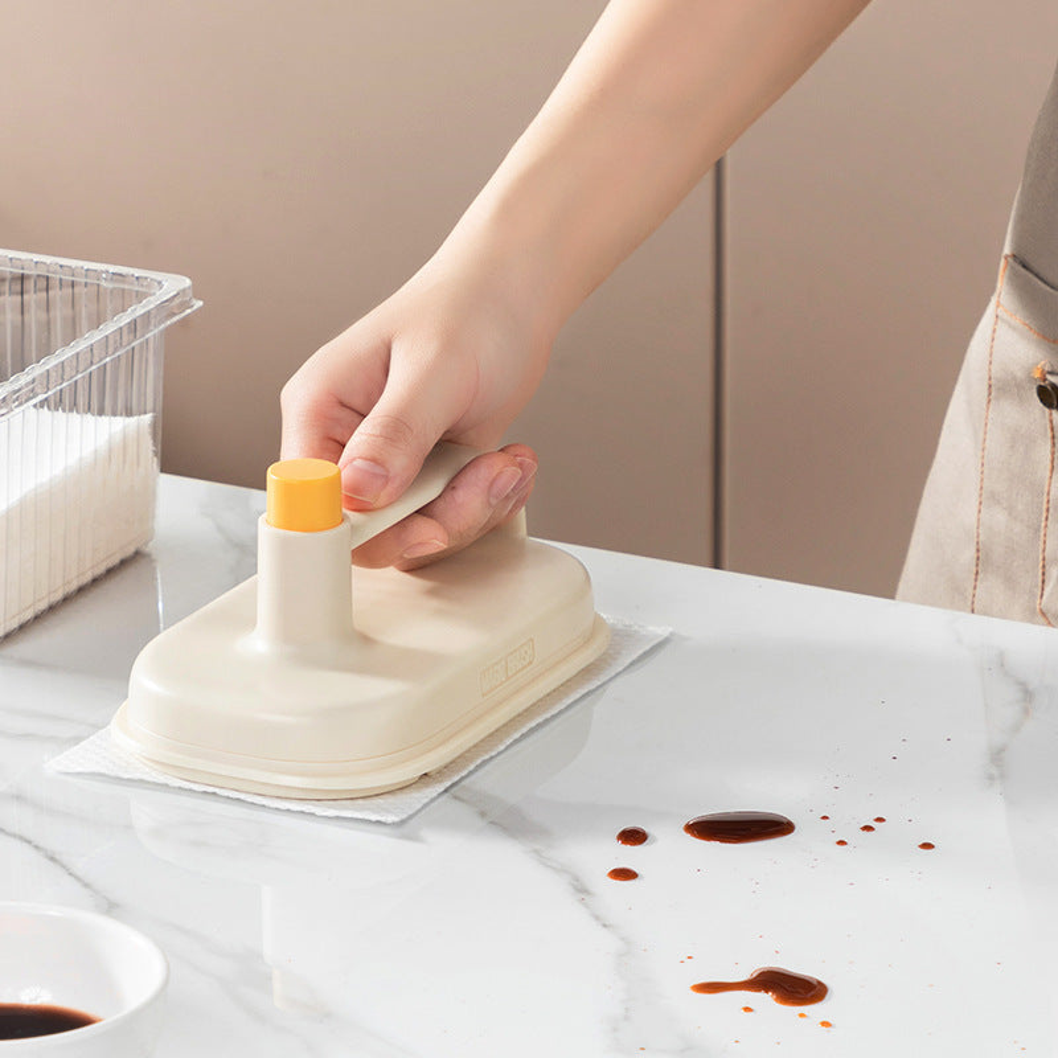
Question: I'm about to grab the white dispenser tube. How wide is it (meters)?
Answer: roughly 0.030 meters

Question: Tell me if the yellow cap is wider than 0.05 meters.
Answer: no

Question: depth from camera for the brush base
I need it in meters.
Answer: roughly 0.796 meters

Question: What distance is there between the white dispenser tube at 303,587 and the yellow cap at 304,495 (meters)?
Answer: roughly 0.029 meters

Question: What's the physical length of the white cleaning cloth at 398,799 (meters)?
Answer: roughly 0.200 meters

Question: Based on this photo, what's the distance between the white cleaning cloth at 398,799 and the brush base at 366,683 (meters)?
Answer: roughly 0.038 meters

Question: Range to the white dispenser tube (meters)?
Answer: roughly 0.798 meters

